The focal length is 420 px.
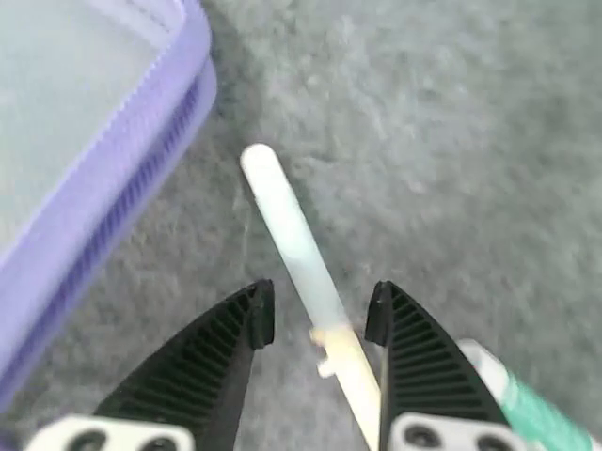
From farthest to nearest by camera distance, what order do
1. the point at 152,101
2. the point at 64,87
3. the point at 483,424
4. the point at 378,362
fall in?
the point at 378,362 → the point at 64,87 → the point at 152,101 → the point at 483,424

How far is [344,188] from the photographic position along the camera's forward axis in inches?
5.56

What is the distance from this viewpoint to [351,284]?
149mm

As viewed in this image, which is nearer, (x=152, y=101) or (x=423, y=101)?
(x=152, y=101)

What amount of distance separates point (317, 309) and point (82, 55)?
10.6cm

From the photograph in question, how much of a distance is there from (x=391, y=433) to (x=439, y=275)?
86 millimetres

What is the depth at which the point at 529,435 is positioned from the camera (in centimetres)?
14.7

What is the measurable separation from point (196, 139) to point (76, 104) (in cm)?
3.6

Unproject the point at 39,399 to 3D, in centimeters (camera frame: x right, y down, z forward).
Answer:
(-9.6, 6.2, 15.0)

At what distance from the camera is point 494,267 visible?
152 mm

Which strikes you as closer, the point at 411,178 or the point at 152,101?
the point at 152,101

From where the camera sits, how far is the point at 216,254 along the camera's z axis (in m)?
0.14

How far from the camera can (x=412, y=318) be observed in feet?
0.37

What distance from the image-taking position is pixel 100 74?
0.13 meters

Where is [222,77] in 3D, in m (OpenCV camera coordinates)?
(-0.027, -0.046, 0.131)

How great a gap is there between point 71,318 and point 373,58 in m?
0.13

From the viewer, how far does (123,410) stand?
0.08 m

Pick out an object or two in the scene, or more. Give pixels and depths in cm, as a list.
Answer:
- pale white pen (287, 225): 13.4 cm
